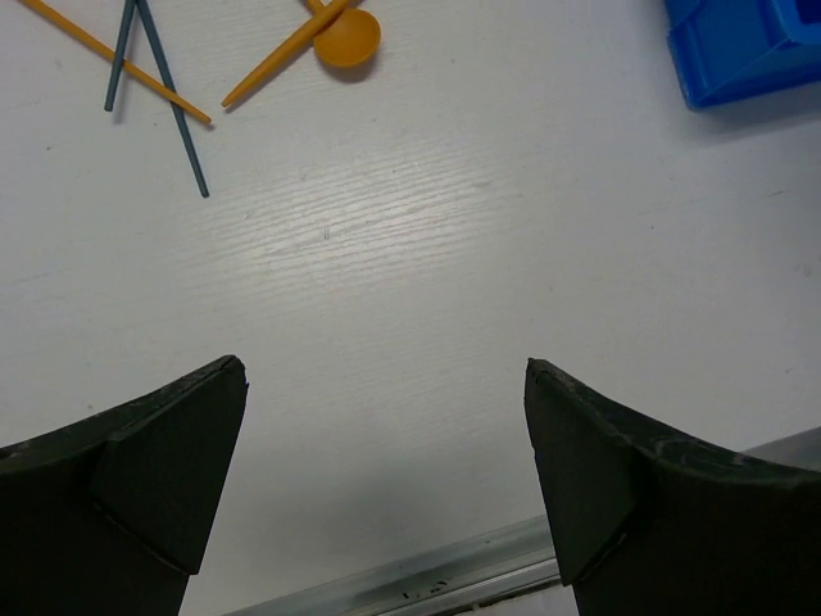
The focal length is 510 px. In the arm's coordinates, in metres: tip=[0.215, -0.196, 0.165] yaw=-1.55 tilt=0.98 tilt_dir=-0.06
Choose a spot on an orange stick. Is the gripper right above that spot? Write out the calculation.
Orange stick: at (78, 32)
Where the gripper would land: (363, 363)
Offset right in the picture ≈ -0.172 m
Offset up in the picture ≈ 0.197 m
Picture right, in the arm's axes = (cos(yaw), sin(yaw)) = (cos(-1.55), sin(-1.55)) = (0.021, -1.000)
Picture up, in the arm's axes = (-sin(yaw), cos(yaw)) = (1.000, 0.021)
Move = offset right × picture right + offset up × picture up = -0.172 × (0.021, -1.000) + 0.197 × (1.000, 0.021) = (0.193, 0.176) m
Goal = tip + move = (0.215, -0.196) + (0.193, 0.176) = (0.408, -0.020) m
Length of the move = √(0.193² + 0.176²) = 0.261 m
Lined up (within 0.02 m)? 0.261 ≥ 0.02, so no
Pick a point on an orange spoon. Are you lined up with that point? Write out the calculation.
Orange spoon: at (246, 84)
Where the gripper would land: (363, 363)
Offset right in the picture ≈ -0.073 m
Offset up in the picture ≈ 0.169 m
Picture right, in the arm's axes = (cos(yaw), sin(yaw)) = (cos(-1.55), sin(-1.55)) = (0.021, -1.000)
Picture up, in the arm's axes = (-sin(yaw), cos(yaw)) = (1.000, 0.021)
Move = offset right × picture right + offset up × picture up = -0.073 × (0.021, -1.000) + 0.169 × (1.000, 0.021) = (0.167, 0.077) m
Goal = tip + move = (0.215, -0.196) + (0.167, 0.077) = (0.382, -0.119) m
Length of the move = √(0.167² + 0.077²) = 0.184 m
Lined up (within 0.02 m)? 0.184 ≥ 0.02, so no
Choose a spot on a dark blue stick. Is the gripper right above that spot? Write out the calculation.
Dark blue stick: at (155, 48)
Where the gripper would land: (363, 363)
Offset right in the picture ≈ -0.128 m
Offset up in the picture ≈ 0.191 m
Picture right, in the arm's axes = (cos(yaw), sin(yaw)) = (cos(-1.55), sin(-1.55)) = (0.021, -1.000)
Picture up, in the arm's axes = (-sin(yaw), cos(yaw)) = (1.000, 0.021)
Move = offset right × picture right + offset up × picture up = -0.128 × (0.021, -1.000) + 0.191 × (1.000, 0.021) = (0.188, 0.132) m
Goal = tip + move = (0.215, -0.196) + (0.188, 0.132) = (0.403, -0.064) m
Length of the move = √(0.188² + 0.132²) = 0.230 m
Lined up (within 0.02 m)? 0.230 ≥ 0.02, so no
